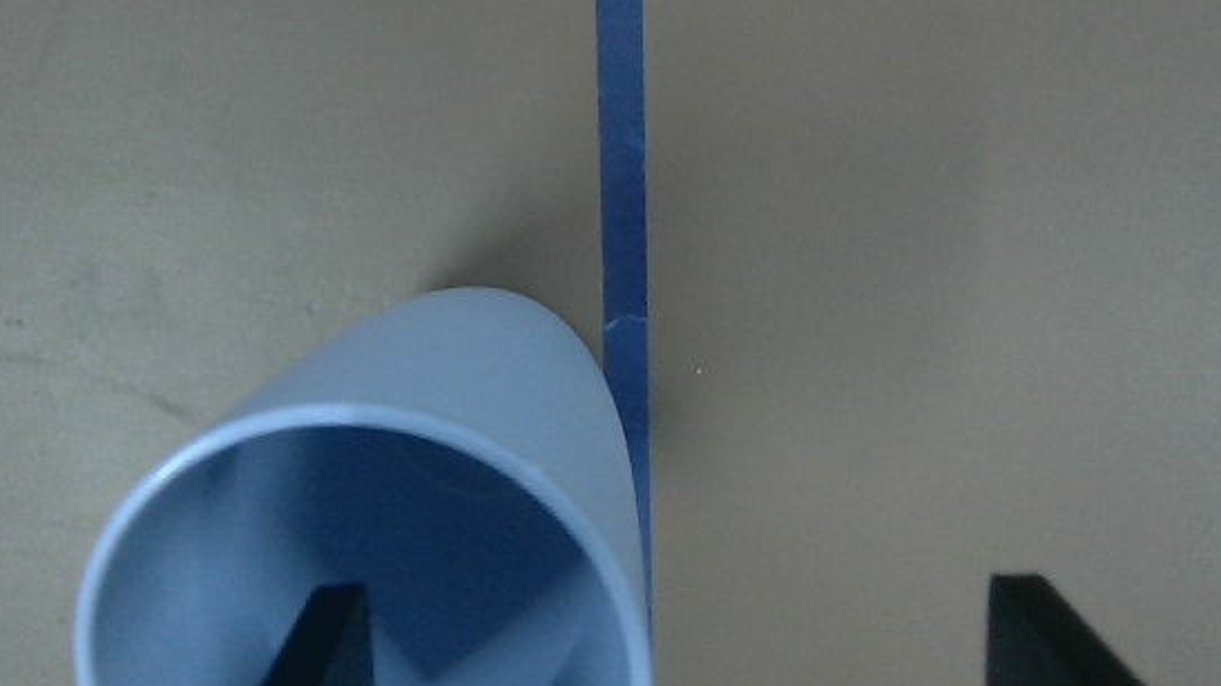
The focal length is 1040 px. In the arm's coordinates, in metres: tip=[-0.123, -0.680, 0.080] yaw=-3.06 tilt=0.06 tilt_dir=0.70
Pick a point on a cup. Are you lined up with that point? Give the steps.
Cup: at (440, 463)
Going straight down, the gripper lands at: (668, 436)
Error right in the picture: about -0.051 m
Error up in the picture: about -0.004 m
Picture right, in the arm's axes = (cos(yaw), sin(yaw)) = (cos(-3.06), sin(-3.06)) = (-0.997, -0.082)
Picture up, in the arm's axes = (-sin(yaw), cos(yaw)) = (0.082, -0.997)
Move = error right * picture right + error up * picture up = -0.051 * (-0.997, -0.082) + (-0.004) * (0.082, -0.997) = (0.051, 0.008) m
Goal = tip + move = (-0.123, -0.680) + (0.051, 0.008) = (-0.072, -0.672) m
Length of the move = sqrt(0.051^2 + 0.008^2) = 0.052 m
Lined up (within 0.02 m)? 0.052 >= 0.02, so no
